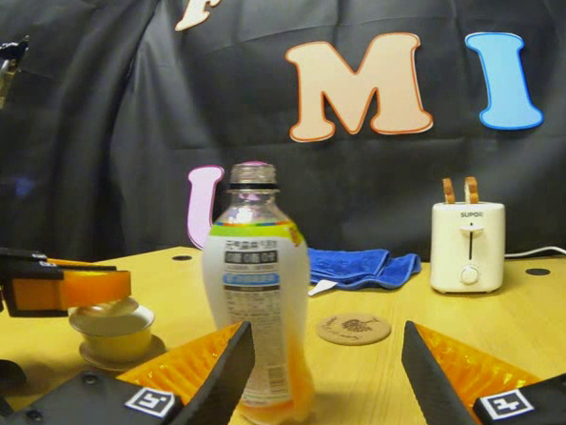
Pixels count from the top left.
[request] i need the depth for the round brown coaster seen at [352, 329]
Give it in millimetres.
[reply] Roughly 374 millimetres
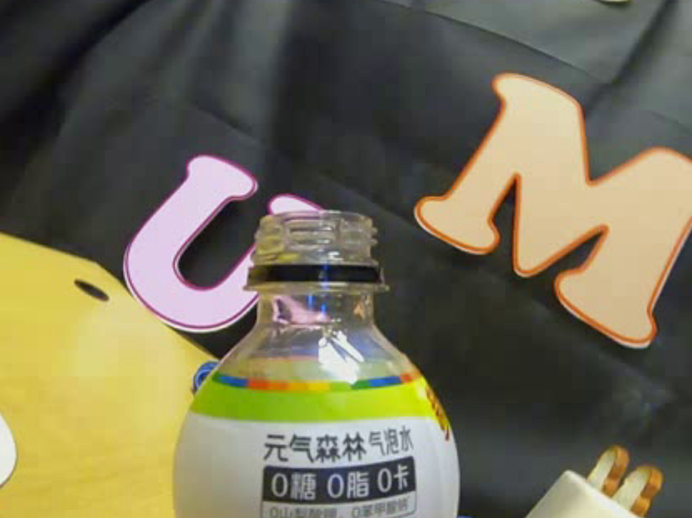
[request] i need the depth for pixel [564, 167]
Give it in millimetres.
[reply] Roughly 728 millimetres
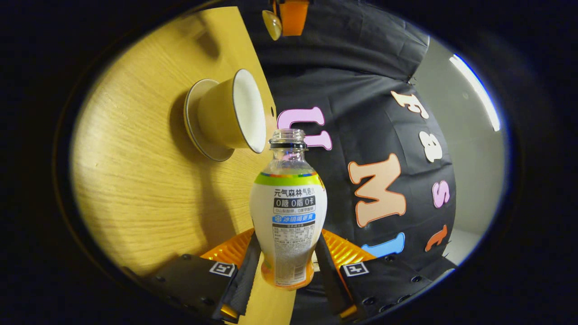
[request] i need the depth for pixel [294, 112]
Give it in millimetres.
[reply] Roughly 832 millimetres
